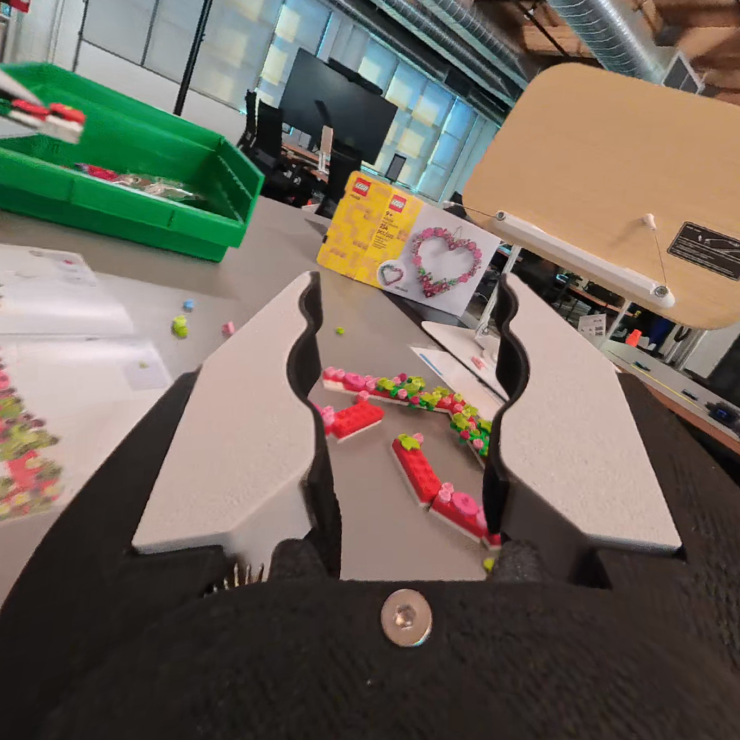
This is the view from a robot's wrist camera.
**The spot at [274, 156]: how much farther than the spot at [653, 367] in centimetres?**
about 178 centimetres

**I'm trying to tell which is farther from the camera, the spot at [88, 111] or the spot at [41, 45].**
the spot at [41, 45]

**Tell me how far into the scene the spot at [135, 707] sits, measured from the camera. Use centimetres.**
about 5 centimetres

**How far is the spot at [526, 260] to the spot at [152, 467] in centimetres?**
about 470 centimetres

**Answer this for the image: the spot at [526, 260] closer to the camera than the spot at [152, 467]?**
no

